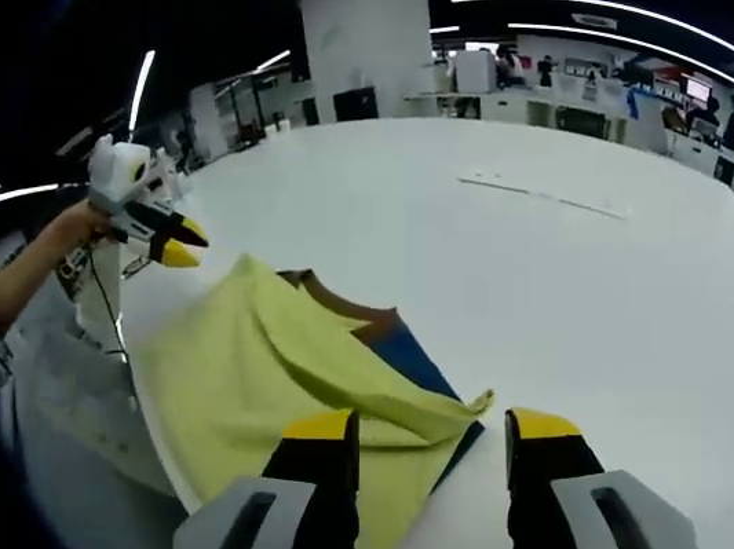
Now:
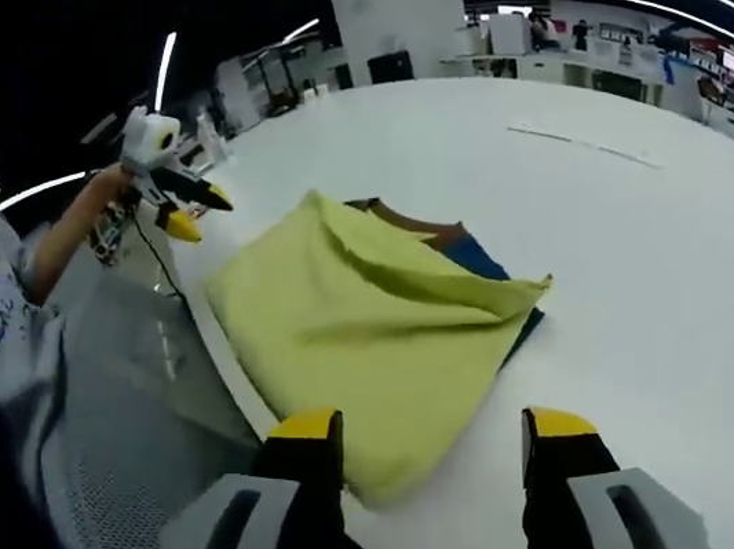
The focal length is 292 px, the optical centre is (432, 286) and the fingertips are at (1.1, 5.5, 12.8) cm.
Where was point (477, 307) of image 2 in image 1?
[405, 428]
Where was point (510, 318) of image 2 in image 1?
[440, 442]
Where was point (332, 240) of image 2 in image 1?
[258, 324]
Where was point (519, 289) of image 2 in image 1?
[450, 416]
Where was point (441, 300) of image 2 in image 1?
[369, 414]
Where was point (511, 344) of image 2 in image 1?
[443, 467]
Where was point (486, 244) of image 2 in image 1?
[421, 335]
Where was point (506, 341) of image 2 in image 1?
[436, 466]
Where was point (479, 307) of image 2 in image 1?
[408, 429]
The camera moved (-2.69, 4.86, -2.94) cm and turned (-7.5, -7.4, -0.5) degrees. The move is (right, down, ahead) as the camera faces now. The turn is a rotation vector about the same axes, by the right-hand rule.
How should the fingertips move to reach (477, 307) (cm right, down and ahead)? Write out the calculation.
Same point in image 1: (405, 428)
Lens distortion: too large to triangulate
Depth by eye ~ 20.0 cm
Right of the camera = (x - centre x) * depth / focal length = (477 - 432) * 20.0 / 292 = 3.1 cm
Down from the camera = (y - centre y) * depth / focal length = (307 - 286) * 20.0 / 292 = 1.4 cm
From the fingertips = (right, down, depth) - fingertips = (3.1, 1.4, 20.0) - (1.1, 5.5, 12.8) = (2.0, -4.1, 7.2) cm
Between the fingers? no
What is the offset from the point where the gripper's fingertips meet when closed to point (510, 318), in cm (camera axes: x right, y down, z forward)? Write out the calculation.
Same point in image 1: (440, 442)
Lens distortion: too large to triangulate
Depth by eye ~ 19.5 cm
Right of the camera = (x - centre x) * depth / focal length = (510 - 432) * 19.5 / 292 = 5.2 cm
Down from the camera = (y - centre y) * depth / focal length = (318 - 286) * 19.5 / 292 = 2.1 cm
From the fingertips = (right, down, depth) - fingertips = (5.2, 2.1, 19.5) - (1.1, 5.5, 12.8) = (4.1, -3.4, 6.7) cm
Between the fingers? no
